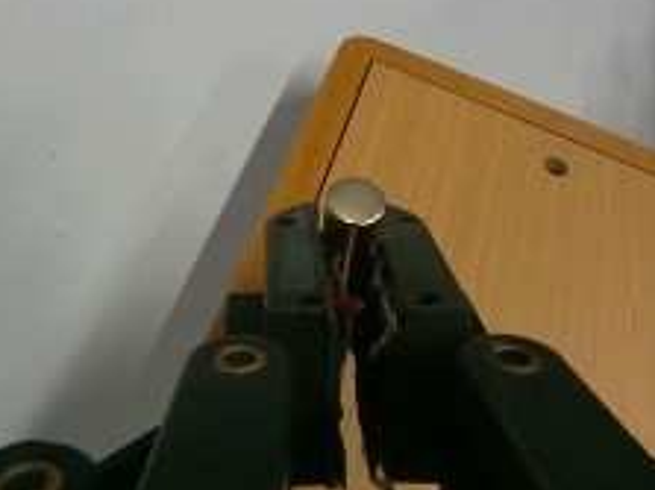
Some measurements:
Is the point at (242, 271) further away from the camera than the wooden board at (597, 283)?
no
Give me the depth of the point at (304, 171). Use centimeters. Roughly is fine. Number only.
13
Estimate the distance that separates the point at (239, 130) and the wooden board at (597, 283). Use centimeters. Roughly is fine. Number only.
9
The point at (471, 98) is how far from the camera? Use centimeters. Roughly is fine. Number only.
17
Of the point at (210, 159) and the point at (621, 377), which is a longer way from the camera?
point at (210, 159)
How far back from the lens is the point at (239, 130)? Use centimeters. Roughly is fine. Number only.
16
